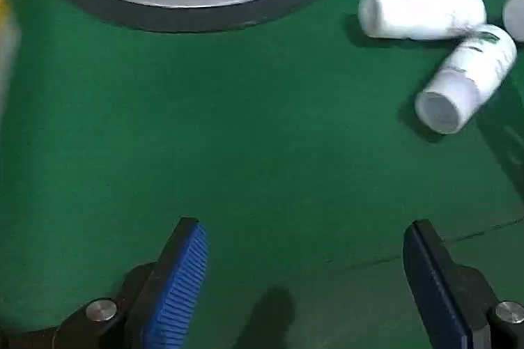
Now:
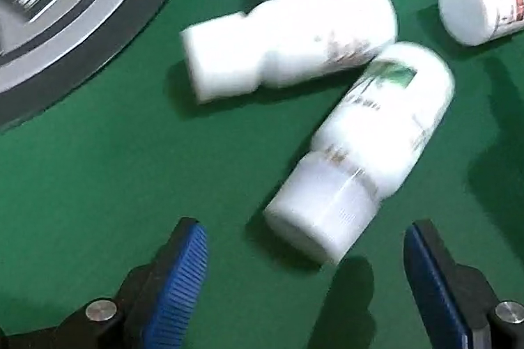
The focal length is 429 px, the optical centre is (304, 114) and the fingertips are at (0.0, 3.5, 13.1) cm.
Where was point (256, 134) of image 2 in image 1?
[401, 64]
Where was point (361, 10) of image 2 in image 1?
[467, 3]
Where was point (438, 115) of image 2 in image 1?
[505, 72]
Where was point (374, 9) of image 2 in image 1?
[474, 4]
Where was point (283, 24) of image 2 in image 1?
[425, 2]
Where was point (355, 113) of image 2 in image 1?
[470, 52]
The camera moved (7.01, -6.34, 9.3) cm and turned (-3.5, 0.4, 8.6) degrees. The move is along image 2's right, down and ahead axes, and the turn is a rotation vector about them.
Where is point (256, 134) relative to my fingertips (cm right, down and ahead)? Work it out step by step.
In image 1: (401, 64)
Lens distortion: small
Corrected for the turn = (401, 64) rotated by (3.5, -0.4, -8.6) degrees = (388, 24)
Parallax in x = 388 - 256 = 132 px
Pixels from centre = 388 - 304 = 84 px
Depth = (focal length * move right - pixels from centre * move ahead) / parallax = (429 * 7.01 - 84 * 9.3) / 132 = (3007.29 - 781.2) / 132 = 2226.09 / 132 = 16.9 cm
Right of the camera = (x - centre x) * depth / focal length = (256 - 304) * 16.9 / 429 = -1.9 cm
Down from the camera = (y - centre y) * depth / focal length = (134 - 114) * 16.9 / 429 = 0.8 cm
From the fingertips = (right, down, depth) - fingertips = (-1.9, 0.8, 16.9) - (0.0, 3.5, 13.1) = (-1.9, -2.7, 3.8) cm
Between the fingers? no
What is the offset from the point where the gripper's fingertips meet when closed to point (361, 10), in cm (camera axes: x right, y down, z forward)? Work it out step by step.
In image 1: (467, 3)
Lens distortion: too large to triangulate
Depth by eye ~ 16.0 cm
Right of the camera = (x - centre x) * depth / focal length = (361 - 304) * 16.0 / 429 = 2.1 cm
Down from the camera = (y - centre y) * depth / focal length = (10 - 114) * 16.0 / 429 = -3.9 cm
From the fingertips = (right, down, depth) - fingertips = (2.1, -3.9, 16.0) - (0.0, 3.5, 13.1) = (2.1, -7.4, 2.9) cm
Between the fingers? no
